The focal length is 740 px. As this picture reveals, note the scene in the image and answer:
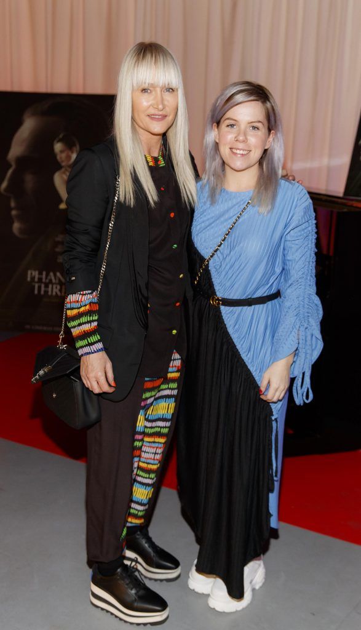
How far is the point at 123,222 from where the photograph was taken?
212 centimetres

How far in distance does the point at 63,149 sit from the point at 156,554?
3228 millimetres

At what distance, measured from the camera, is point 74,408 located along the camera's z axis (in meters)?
2.21

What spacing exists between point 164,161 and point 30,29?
3983 mm

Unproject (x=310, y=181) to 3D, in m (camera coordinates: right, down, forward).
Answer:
(0.84, -0.86, 4.82)

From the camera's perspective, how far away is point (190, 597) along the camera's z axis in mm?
2527

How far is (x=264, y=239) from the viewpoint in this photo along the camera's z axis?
2189 millimetres

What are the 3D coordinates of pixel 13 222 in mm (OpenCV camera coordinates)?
(-1167, -648, 5199)

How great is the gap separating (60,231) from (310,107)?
6.12 feet

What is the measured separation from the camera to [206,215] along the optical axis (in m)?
2.30

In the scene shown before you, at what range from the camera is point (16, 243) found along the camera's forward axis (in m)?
5.21

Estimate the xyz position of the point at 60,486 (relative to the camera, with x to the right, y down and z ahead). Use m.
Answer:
(-0.52, 0.75, 3.23)

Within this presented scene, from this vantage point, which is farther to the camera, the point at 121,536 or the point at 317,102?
the point at 317,102

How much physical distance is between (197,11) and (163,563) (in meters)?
3.84

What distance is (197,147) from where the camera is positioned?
5.22m

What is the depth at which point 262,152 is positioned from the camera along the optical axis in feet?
7.32

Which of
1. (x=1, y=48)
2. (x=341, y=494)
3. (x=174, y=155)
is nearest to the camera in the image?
(x=174, y=155)

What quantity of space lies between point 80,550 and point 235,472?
2.55ft

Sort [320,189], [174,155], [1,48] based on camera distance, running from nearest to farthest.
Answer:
[174,155] < [320,189] < [1,48]

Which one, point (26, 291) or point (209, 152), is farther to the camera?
point (26, 291)

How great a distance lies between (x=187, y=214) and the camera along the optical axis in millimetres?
2299

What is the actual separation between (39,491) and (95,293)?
4.50ft
